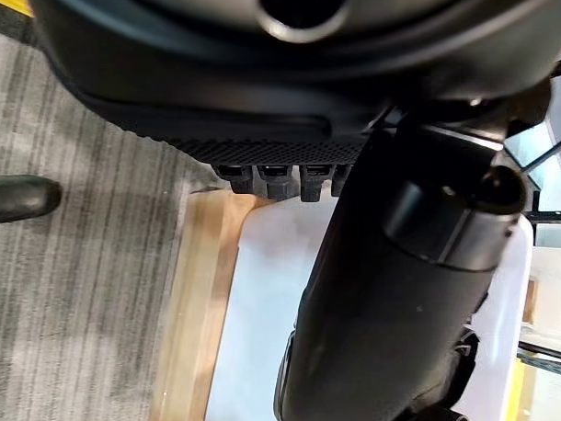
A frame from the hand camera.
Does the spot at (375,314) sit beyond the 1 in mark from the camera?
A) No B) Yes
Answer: B) Yes
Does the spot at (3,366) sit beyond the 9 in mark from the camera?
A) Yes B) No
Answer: A) Yes
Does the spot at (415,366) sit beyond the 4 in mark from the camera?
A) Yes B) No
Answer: B) No
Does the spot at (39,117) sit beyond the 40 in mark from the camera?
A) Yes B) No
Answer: B) No
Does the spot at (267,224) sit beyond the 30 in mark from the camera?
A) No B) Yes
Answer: A) No
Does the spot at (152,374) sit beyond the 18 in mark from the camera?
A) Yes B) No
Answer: A) Yes
